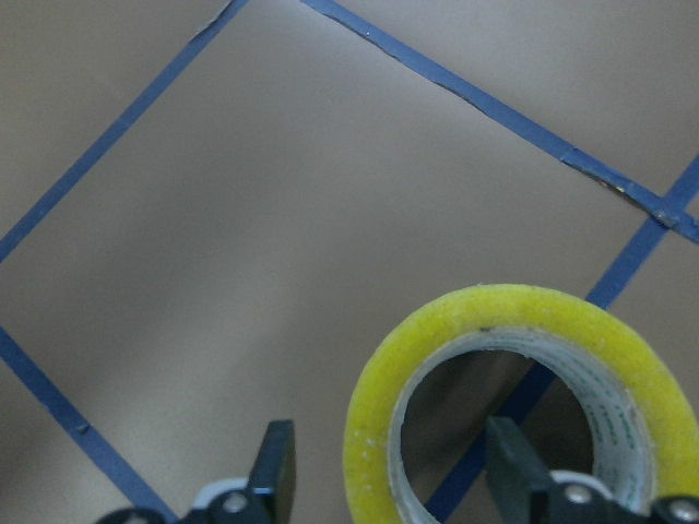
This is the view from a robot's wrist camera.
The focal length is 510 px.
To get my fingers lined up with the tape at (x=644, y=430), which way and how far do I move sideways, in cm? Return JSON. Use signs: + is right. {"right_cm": 8.1}
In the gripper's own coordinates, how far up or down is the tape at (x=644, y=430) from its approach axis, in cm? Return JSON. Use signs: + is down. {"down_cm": -0.5}
